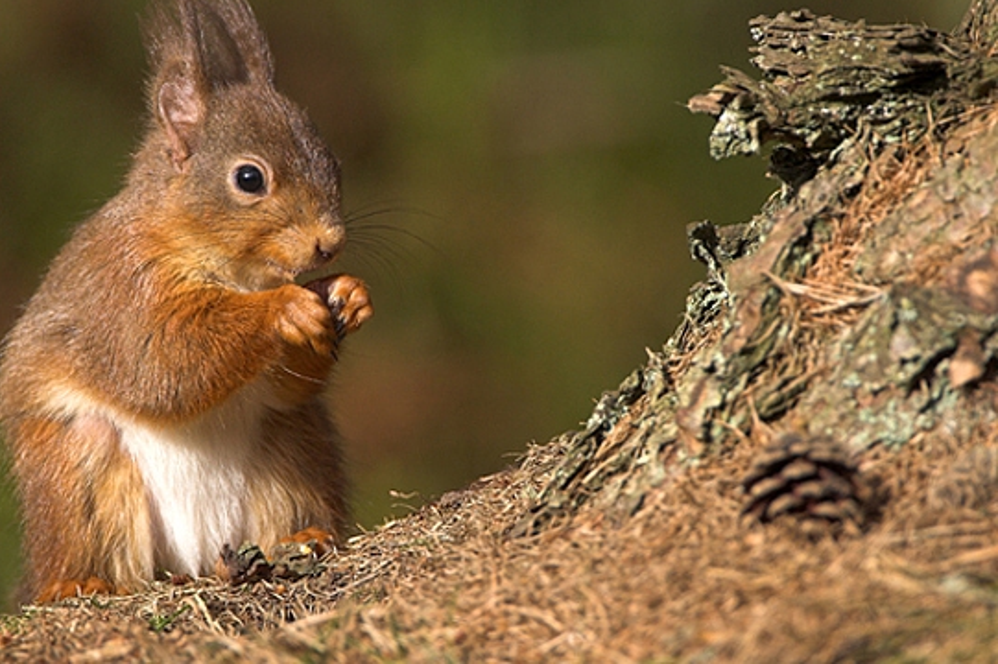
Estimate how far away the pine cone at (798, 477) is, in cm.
416.1
